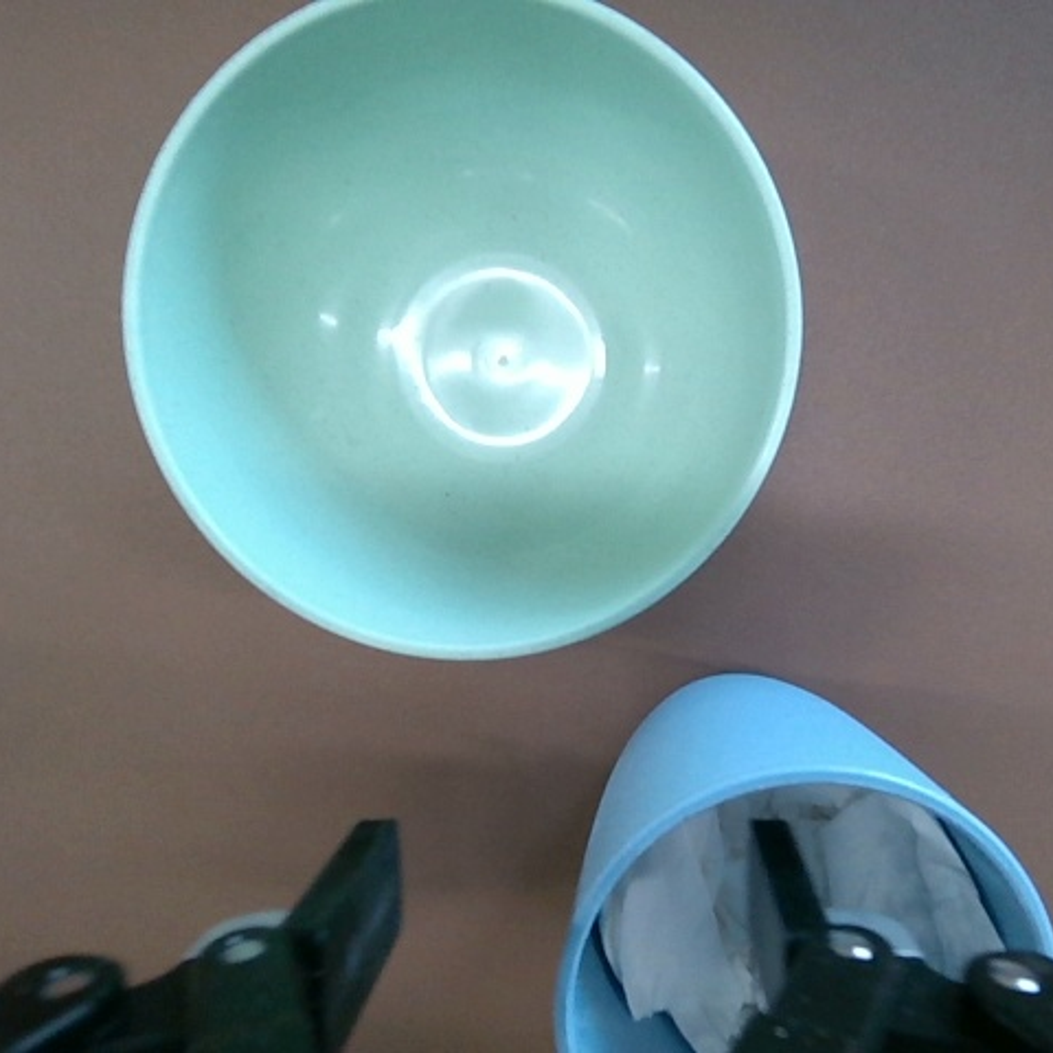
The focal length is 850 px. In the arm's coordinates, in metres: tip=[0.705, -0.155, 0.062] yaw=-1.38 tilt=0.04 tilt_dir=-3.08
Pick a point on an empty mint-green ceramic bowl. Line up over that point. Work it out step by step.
Empty mint-green ceramic bowl: pixel (468, 330)
Going straight down, the gripper lands at: (572, 857)
Gap right in the image ≈ -0.027 m
Gap up in the image ≈ 0.107 m
Image right, in the arm's axes = (cos(yaw), sin(yaw)) = (cos(-1.38), sin(-1.38)) = (0.190, -0.982)
Image up, in the arm's axes = (-sin(yaw), cos(yaw)) = (0.982, 0.190)
Move = gap right * image right + gap up * image up = -0.027 * (0.190, -0.982) + 0.107 * (0.982, 0.190) = (0.100, 0.047) m
Target = tip + move = (0.705, -0.155) + (0.100, 0.047) = (0.805, -0.108) m
Distance to move = sqrt(0.100^2 + 0.047^2) = 0.110 m
Lined up already (within 0.02 m)? 0.110 >= 0.02, so no
